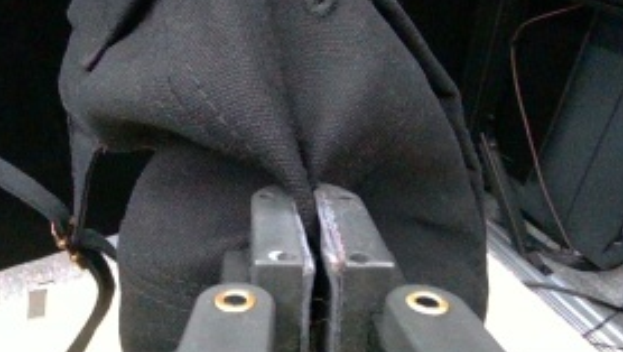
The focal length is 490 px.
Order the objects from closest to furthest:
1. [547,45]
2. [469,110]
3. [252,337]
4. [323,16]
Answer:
[252,337] → [323,16] → [547,45] → [469,110]

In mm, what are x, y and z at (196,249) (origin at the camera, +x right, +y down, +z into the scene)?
(-30, 19, 123)

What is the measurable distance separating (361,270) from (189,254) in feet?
0.193

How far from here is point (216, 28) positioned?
0.101 meters

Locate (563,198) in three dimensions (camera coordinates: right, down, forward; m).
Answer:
(0.701, 0.064, 1.459)

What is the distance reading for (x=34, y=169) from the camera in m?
1.078

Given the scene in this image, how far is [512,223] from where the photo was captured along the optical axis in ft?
5.023

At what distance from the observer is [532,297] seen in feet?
1.845

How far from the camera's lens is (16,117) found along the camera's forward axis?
3.272 ft

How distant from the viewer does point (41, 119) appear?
1.025 meters

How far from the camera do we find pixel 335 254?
0.084 m

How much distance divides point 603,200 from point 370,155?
4.711ft

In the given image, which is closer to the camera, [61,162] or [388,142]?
[388,142]

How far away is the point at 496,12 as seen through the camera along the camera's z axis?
1293 mm

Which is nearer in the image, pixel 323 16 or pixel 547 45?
pixel 323 16

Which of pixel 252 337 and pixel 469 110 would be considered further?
pixel 469 110

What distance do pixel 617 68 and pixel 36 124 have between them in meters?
1.336

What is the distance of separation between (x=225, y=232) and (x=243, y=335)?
57 mm

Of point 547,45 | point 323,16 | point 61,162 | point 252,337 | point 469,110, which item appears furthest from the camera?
point 469,110

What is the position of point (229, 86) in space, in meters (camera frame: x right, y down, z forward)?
(-0.017, -0.018, 0.098)

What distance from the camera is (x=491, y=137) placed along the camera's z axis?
153.6cm

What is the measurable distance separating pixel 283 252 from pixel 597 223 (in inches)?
60.03

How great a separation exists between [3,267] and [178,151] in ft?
4.349
